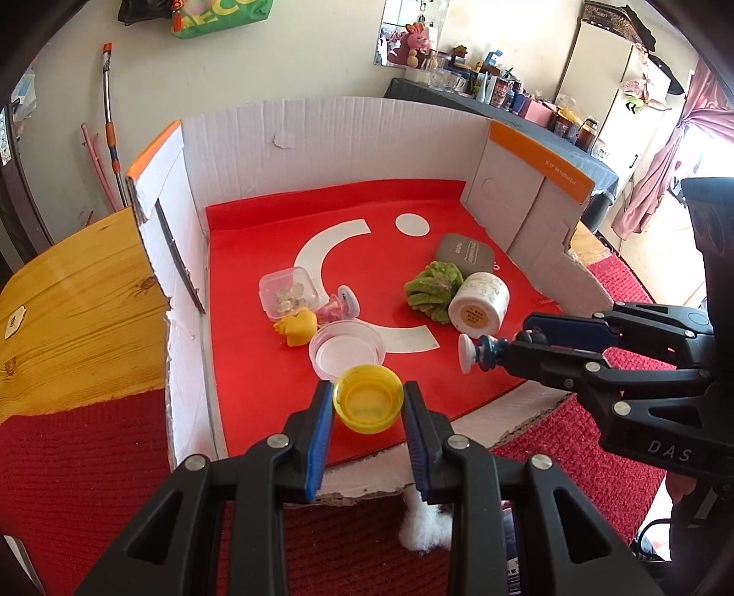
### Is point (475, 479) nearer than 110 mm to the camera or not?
yes

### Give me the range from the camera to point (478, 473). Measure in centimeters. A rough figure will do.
6

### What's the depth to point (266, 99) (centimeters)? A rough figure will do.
80

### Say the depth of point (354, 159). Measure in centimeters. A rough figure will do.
21

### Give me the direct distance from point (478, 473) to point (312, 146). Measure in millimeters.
232

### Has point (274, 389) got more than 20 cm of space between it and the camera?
no

